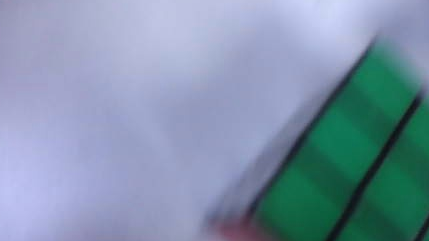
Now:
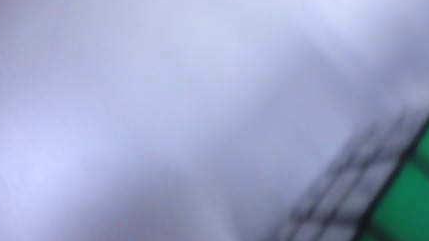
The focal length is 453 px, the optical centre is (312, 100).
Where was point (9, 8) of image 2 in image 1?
[26, 10]
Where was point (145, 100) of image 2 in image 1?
[140, 100]
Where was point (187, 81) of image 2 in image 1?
[180, 87]
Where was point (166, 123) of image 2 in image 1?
[157, 122]
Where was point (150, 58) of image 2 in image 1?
[148, 64]
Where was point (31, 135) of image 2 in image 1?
[34, 122]
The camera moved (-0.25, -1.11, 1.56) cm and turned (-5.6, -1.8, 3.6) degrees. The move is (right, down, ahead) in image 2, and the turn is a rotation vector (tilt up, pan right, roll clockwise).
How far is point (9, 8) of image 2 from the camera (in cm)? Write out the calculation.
Match in image 1: (26, 10)
Lens distortion: small
With the camera's turn undone = (26, 10) rotated by (5.6, 1.8, -3.6) degrees = (33, -17)
Shift in y = -17 - 8 = -25 px
Pixels from centre = -17 - 100 = -117 px
Depth = (focal length × move down - pixels from centre × move ahead) / shift = (453 × (-1.11) - (-117) × 1.56) / (-25) = (-502.83 - (-182.52)) / (-25) = -320.31 / (-25) = 12.8 cm
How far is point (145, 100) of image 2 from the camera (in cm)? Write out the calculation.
Match in image 1: (140, 100)
Lens distortion: small
With the camera's turn undone = (140, 100) rotated by (5.6, 1.8, -3.6) degrees = (154, 66)
Shift in y = 66 - 100 = -34 px
Pixels from centre = 66 - 100 = -34 px
Depth = (focal length × move down - pixels from centre × move ahead) / shift = (453 × (-1.11) - (-34) × 1.56) / (-34) = (-502.83 - (-53.04)) / (-34) = -449.79 / (-34) = 13.2 cm
